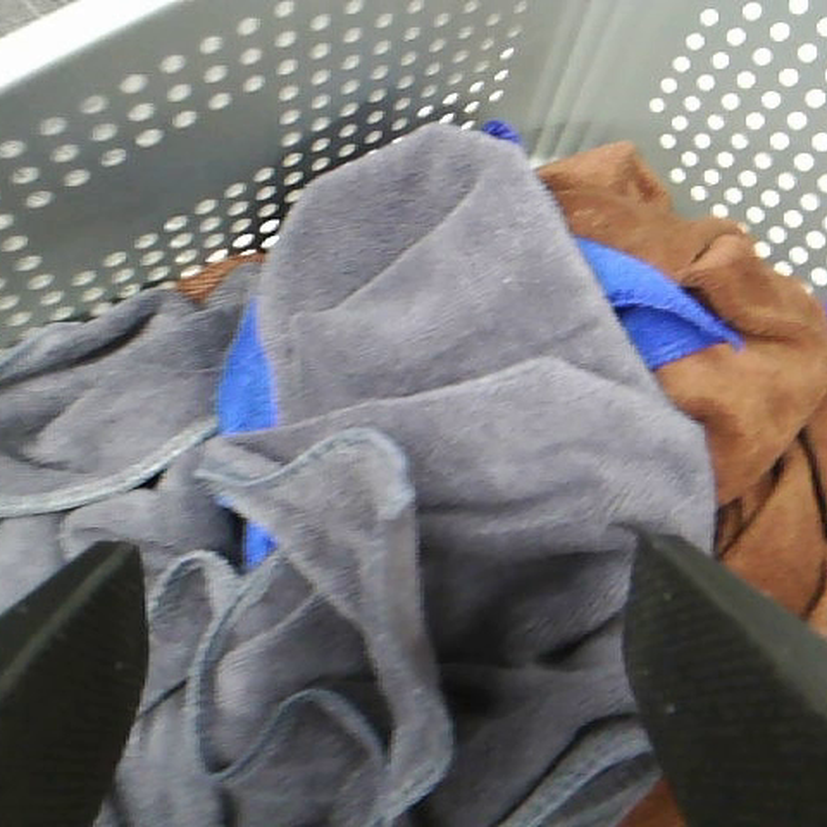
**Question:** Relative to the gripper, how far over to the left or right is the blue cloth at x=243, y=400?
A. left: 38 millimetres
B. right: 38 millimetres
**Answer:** A

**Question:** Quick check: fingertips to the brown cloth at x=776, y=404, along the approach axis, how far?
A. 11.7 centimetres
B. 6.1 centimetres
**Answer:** A

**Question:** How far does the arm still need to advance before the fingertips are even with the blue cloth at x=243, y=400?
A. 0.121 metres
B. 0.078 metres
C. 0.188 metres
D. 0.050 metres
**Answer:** A

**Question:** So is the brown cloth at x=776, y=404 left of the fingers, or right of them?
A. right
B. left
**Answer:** A

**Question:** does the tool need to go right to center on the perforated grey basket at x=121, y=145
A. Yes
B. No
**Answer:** B

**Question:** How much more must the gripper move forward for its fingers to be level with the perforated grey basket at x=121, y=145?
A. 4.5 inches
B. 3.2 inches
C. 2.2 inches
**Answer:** A

